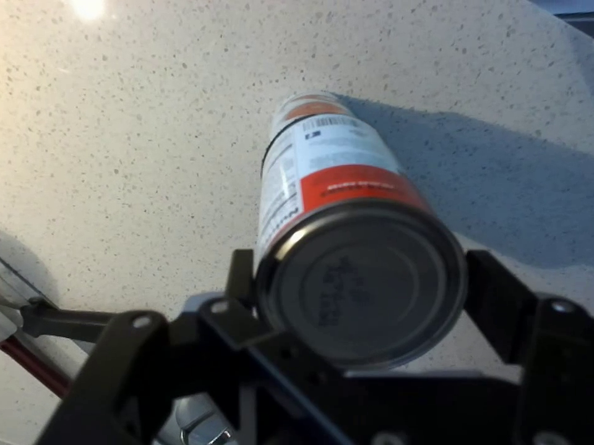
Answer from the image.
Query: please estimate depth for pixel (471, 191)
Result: 40 centimeters
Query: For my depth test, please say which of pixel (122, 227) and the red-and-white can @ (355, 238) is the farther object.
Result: pixel (122, 227)
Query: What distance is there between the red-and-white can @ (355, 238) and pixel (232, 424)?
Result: 7 centimeters
